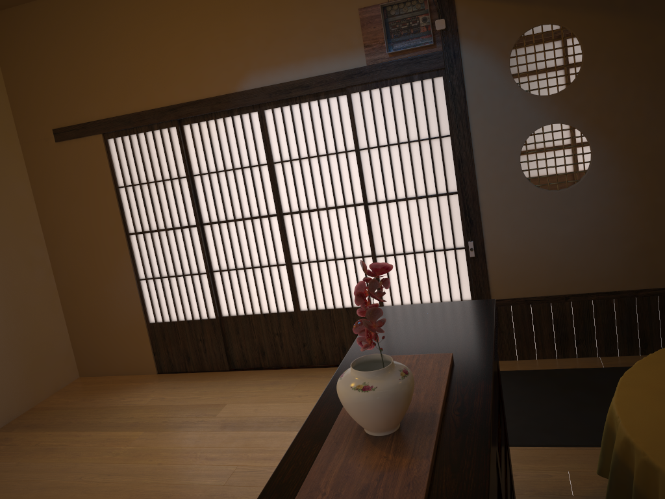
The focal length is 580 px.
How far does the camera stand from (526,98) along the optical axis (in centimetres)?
357

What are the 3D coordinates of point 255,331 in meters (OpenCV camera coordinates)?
(-0.60, 0.77, 4.51)

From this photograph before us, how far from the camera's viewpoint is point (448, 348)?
1.87m

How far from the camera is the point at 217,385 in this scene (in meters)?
4.35

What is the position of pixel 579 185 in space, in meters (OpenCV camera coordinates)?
(1.54, -0.30, 3.59)

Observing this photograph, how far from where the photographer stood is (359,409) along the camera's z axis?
132 cm

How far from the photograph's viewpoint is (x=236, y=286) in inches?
267

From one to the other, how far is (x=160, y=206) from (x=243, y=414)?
1730 millimetres

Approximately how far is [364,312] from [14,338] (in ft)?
12.9

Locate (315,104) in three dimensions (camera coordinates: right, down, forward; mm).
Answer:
(-175, -1353, 6095)

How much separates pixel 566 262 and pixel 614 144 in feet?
2.57

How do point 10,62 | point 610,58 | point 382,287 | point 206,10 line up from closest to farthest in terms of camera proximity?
point 382,287, point 610,58, point 206,10, point 10,62

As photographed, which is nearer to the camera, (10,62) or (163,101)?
(163,101)

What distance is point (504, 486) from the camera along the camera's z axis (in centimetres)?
203

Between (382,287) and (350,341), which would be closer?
(382,287)

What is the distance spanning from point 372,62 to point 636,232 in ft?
6.48

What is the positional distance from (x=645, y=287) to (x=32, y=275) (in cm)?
453

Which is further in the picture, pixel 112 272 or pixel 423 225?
pixel 423 225

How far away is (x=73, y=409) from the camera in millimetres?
4365

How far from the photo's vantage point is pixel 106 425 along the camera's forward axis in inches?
157

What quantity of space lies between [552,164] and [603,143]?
35.3 ft

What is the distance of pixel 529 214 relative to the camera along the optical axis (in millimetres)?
3713

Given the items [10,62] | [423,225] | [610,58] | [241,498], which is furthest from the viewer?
[423,225]
